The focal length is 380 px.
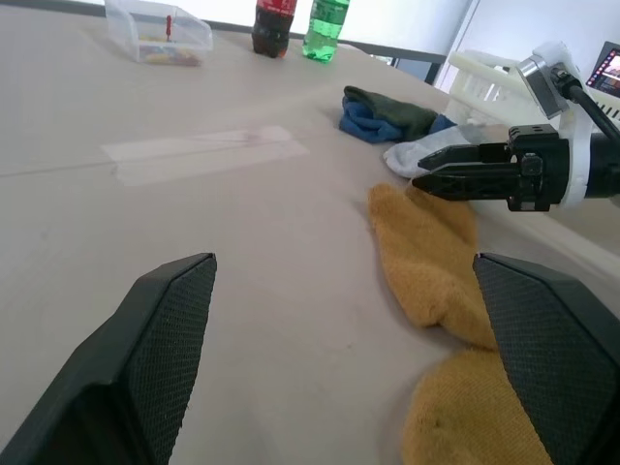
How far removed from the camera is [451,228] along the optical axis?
0.282 meters

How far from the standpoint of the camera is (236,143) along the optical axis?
33.1cm

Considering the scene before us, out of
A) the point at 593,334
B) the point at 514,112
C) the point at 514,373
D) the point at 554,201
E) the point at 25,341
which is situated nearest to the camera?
the point at 593,334

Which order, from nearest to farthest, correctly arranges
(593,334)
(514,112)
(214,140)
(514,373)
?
(593,334) < (514,373) < (214,140) < (514,112)

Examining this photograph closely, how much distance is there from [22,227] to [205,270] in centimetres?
15.3

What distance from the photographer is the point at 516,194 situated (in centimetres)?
26.4

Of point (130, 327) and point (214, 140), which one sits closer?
point (130, 327)

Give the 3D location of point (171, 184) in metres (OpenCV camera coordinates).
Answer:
(-0.091, -0.036, 0.256)

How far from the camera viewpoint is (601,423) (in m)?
0.059

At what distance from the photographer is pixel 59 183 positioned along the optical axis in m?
0.227

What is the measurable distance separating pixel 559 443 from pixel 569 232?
1.189ft

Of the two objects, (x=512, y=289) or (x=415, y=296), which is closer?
(x=512, y=289)

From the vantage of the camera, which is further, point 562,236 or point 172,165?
point 562,236

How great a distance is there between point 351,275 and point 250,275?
0.200 feet

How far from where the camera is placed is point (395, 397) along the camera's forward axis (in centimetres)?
16.9

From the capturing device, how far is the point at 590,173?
0.245 m

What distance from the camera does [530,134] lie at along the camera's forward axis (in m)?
0.263

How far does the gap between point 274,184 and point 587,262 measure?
0.906 feet

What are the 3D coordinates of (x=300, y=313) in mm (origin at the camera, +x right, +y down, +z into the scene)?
(-4, 38, 195)

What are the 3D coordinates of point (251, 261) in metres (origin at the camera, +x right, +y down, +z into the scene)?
(-0.032, 0.013, 0.216)

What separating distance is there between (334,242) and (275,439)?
134 millimetres

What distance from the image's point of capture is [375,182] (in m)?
0.341

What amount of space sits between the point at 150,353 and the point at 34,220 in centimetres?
17.9
